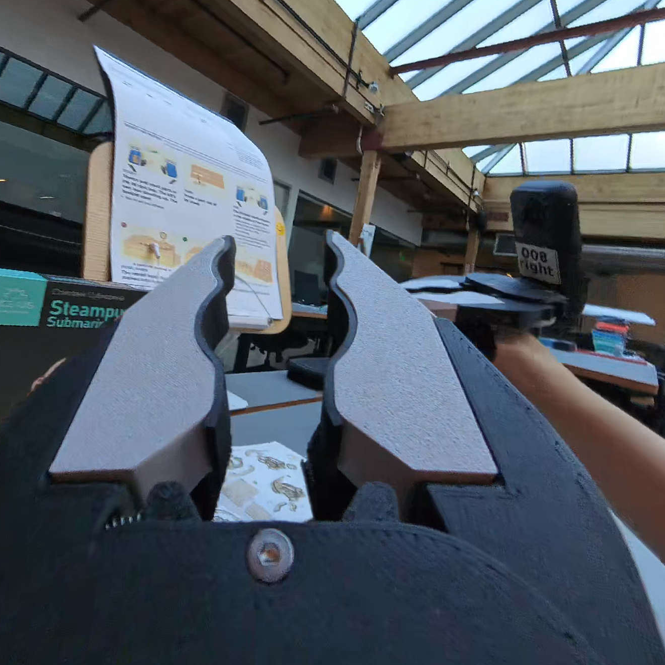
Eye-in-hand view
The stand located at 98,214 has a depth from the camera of 0.420 m.
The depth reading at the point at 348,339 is 0.090 m.
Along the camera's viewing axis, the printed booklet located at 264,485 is 0.408 m out.
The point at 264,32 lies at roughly 3.286 m from the camera.
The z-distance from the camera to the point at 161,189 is 0.489 m.
